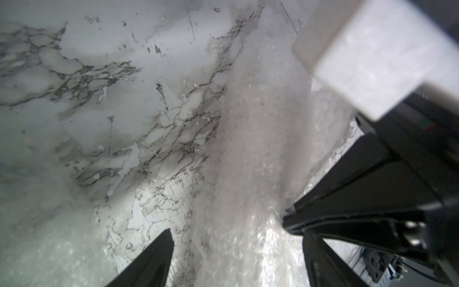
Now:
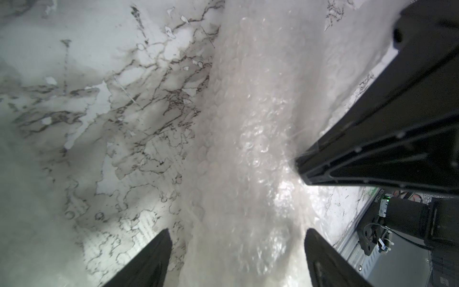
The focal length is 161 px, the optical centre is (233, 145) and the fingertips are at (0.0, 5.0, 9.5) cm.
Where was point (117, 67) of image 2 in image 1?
[145, 131]
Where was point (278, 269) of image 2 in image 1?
out of view
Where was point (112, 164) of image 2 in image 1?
[140, 205]
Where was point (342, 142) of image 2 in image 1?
[311, 211]
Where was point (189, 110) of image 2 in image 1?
[199, 156]
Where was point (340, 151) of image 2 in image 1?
[309, 217]
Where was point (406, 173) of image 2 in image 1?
[363, 236]
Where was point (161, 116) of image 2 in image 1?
[177, 164]
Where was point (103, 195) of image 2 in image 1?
[132, 230]
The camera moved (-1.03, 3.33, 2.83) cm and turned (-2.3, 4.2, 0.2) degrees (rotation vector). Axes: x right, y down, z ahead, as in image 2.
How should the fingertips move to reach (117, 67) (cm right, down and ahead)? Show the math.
In image 1: (145, 131)
Lens distortion: small
With the camera's turn undone = (145, 131) rotated by (2.3, -4.2, -0.2) degrees = (129, 124)
Parallax in y = 124 − 67 = 57 px
Pixels from centre = 124 − 145 = -21 px
Depth = (focal length × move down − pixels from centre × move ahead) ÷ parallax = (161 × 3.33 − (-21) × 2.83) ÷ 57 = (536.13 − (-59.43)) ÷ 57 = 595.56 ÷ 57 = 10.4 cm
Right of the camera ≈ -7.5 cm
Down from the camera ≈ -4.8 cm
Offset = (right, down, depth) − fingertips = (-7.5, -4.8, 10.4) − (0.0, 5.0, 9.5) = (-7.5, -9.8, 0.9) cm
Between the fingers? no
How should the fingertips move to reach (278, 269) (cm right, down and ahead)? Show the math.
In image 1: out of view, so can't triangulate
Estimated depth ≈ 9.8 cm
Right of the camera ≈ 2.8 cm
Down from the camera ≈ 7.1 cm
Offset = (right, down, depth) − fingertips = (2.8, 7.1, 9.8) − (0.0, 5.0, 9.5) = (2.8, 2.1, 0.3) cm
Between the fingers? no
